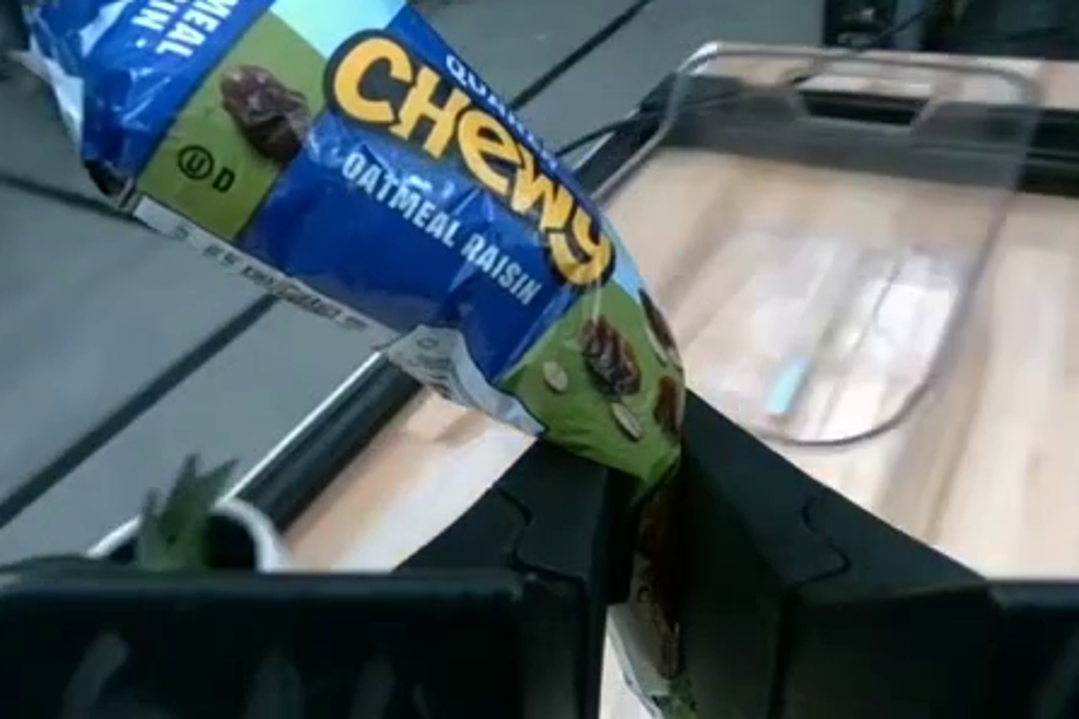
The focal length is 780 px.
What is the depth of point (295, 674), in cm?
3.6
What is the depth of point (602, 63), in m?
2.79
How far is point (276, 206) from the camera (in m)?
0.07
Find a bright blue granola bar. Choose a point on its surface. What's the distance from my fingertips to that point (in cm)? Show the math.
Where the fingertips would meet: at (641, 430), depth ≈ 11.0 cm
Bright blue granola bar: at (394, 165), depth ≈ 7.1 cm
Ahead = object depth - fingertip depth = 7.1 - 11.0 = -3.9 cm
Right of the fingertips ≈ -2.6 cm
Down from the fingertips ≈ -3.1 cm
Distance = √(ahead² + right² + down²) = √((-3.9)² + (-2.6)² + (-3.1)²) = 5.6 cm
